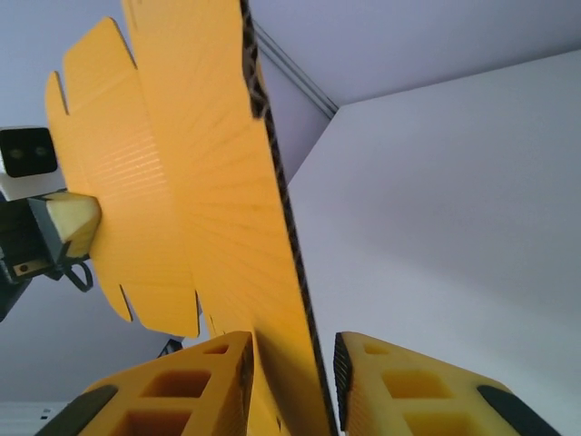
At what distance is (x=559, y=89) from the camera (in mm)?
433

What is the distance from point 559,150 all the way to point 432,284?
0.666 ft

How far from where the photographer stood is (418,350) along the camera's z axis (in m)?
0.378

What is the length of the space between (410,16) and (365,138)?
0.235 metres

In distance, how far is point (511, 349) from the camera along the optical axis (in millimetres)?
312

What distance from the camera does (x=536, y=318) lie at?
31.1 cm

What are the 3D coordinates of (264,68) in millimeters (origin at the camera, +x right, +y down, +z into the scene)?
(-68, -363, 861)

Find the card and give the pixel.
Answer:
(209, 182)

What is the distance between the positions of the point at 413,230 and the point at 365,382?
447 mm

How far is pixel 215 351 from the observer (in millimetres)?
82

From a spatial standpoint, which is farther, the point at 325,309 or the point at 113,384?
the point at 325,309

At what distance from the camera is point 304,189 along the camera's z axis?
806 millimetres

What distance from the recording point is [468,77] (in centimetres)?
58.5

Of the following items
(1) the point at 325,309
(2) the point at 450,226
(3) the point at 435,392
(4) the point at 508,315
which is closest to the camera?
(3) the point at 435,392

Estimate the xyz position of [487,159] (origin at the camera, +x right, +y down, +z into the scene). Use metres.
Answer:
(0.254, -0.075, 0.457)

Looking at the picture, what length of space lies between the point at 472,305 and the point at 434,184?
0.655 feet

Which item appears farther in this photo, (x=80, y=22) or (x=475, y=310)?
(x=80, y=22)

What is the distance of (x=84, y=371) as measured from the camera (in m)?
0.863
